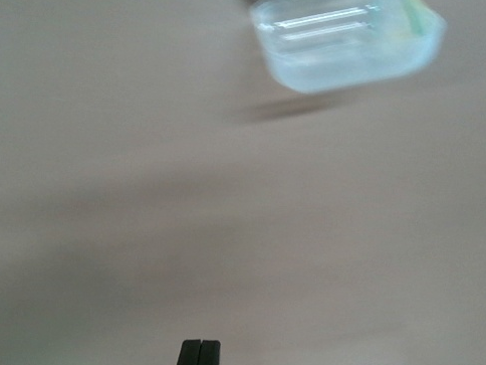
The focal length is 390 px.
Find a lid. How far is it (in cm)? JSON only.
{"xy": [343, 35], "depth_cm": 32.2}
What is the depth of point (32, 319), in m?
0.42
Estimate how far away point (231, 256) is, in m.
0.40
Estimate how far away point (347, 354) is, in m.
0.44
